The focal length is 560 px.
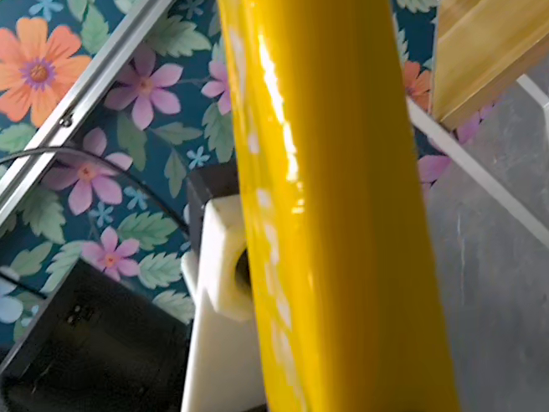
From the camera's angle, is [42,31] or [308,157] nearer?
[308,157]

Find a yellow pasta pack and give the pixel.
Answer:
[296, 27]

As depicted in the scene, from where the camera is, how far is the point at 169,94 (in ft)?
2.336

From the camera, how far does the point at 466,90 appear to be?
36.0cm

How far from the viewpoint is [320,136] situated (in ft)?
0.245

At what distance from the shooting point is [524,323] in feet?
1.421

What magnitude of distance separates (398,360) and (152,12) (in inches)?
24.61

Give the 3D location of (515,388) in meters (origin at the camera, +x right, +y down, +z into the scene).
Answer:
(0.179, 0.123, 0.411)

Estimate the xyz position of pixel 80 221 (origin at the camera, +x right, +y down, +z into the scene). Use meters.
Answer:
(-0.234, 0.012, 0.754)

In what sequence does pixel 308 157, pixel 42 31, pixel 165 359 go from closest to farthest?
pixel 308 157
pixel 165 359
pixel 42 31

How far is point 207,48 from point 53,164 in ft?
0.749

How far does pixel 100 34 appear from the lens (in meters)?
0.683

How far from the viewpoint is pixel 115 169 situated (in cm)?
71.8

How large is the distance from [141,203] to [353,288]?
695 mm

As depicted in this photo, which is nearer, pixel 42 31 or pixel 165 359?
pixel 165 359

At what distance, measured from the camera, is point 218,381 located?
20.3 centimetres

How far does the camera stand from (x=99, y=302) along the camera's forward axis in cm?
26.5

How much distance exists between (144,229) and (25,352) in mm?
514
